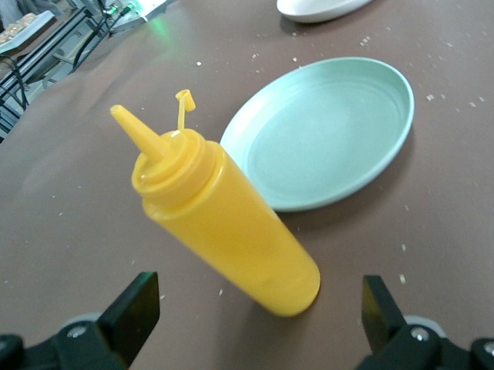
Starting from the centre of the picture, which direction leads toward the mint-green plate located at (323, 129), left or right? Right
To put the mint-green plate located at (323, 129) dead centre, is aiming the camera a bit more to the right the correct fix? Yes
